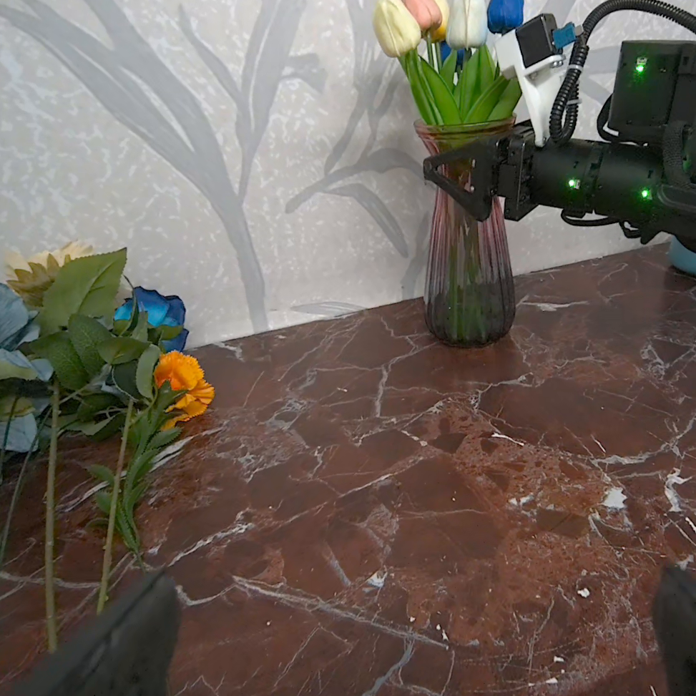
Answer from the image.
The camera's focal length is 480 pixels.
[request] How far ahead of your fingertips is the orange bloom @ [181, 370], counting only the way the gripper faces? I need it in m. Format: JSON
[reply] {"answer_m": 0.316}
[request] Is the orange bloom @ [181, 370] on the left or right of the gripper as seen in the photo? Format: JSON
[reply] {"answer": "left"}
